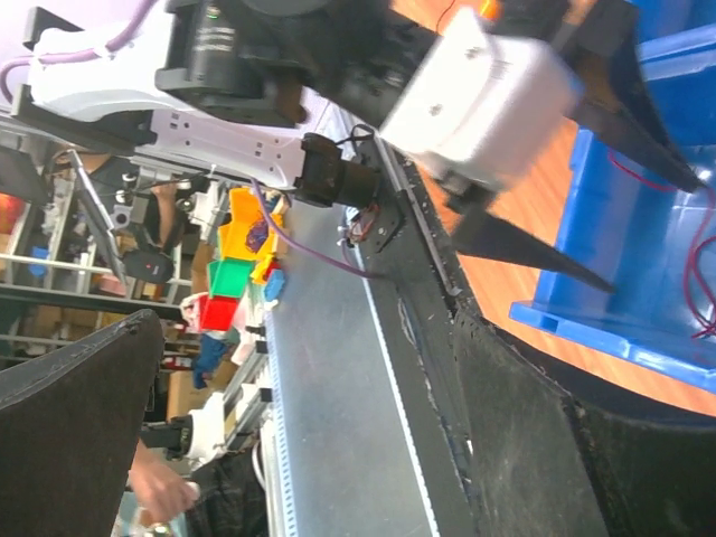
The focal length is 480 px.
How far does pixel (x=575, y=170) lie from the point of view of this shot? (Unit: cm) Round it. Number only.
35
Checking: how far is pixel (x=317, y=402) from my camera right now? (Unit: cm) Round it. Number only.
77
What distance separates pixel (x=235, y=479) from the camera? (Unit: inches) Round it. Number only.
40
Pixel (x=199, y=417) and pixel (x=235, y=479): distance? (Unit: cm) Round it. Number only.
20
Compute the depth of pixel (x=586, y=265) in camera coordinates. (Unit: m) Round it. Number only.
0.36
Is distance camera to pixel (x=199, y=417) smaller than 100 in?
yep
